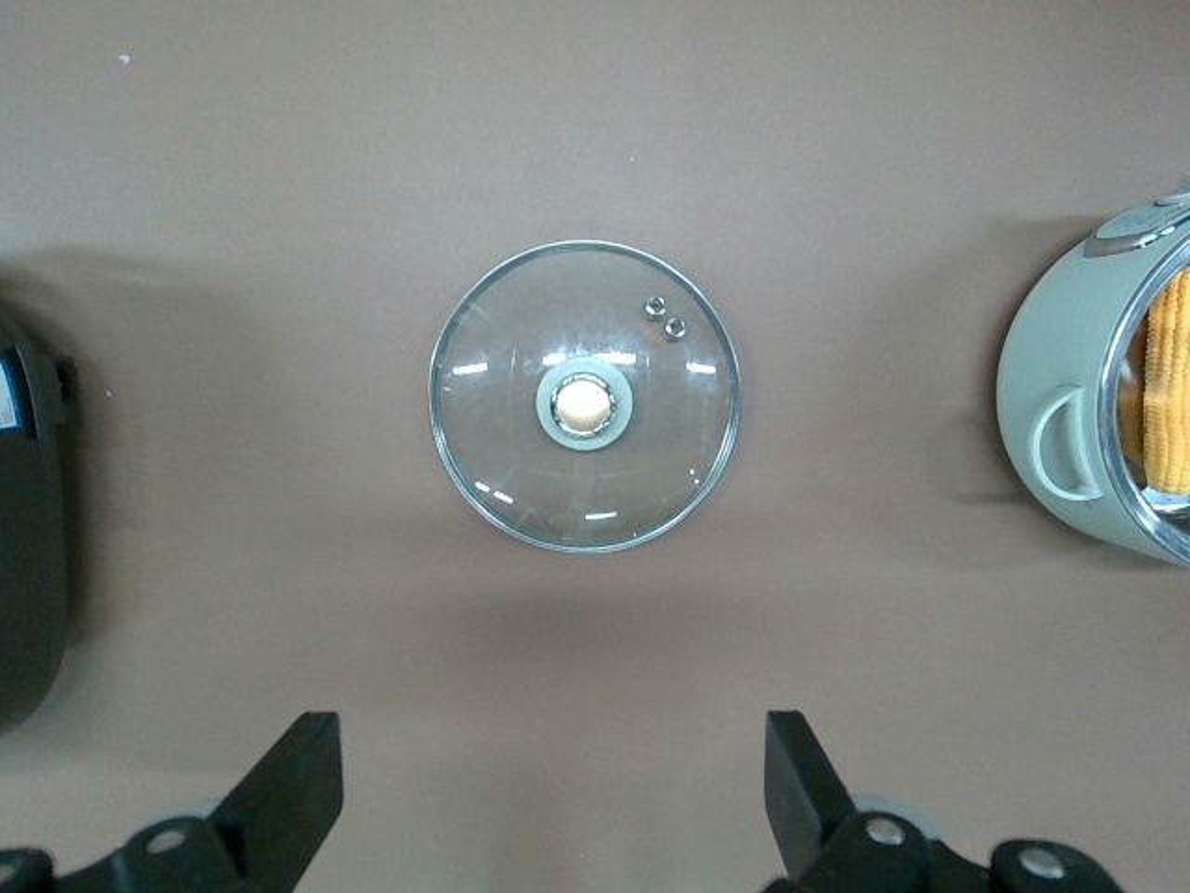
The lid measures 236 mm across.
